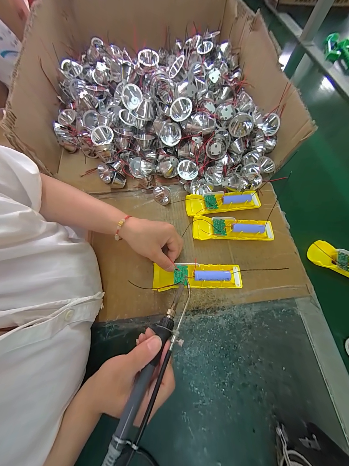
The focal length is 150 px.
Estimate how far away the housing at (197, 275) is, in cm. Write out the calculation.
Opposite edges: (153, 277), (241, 277)
Real span ≈ 16.1 cm
Apparent span = 241 - 153 = 88 px
Depth = focal length * real span / apparent span = 150 * 16.1 / 88 = 27.4 cm
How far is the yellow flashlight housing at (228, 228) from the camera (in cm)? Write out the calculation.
Opposite edges: (192, 228), (272, 228)
Real span ≈ 16.3 cm
Apparent span = 272 - 192 = 80 px
Depth = focal length * real span / apparent span = 150 * 16.3 / 80 = 30.6 cm
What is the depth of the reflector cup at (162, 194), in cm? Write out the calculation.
Opposite edges: (162, 185), (162, 205)
Real span ≈ 4.4 cm
Apparent span = 205 - 185 = 20 px
Depth = focal length * real span / apparent span = 150 * 4.4 / 20 = 33.0 cm
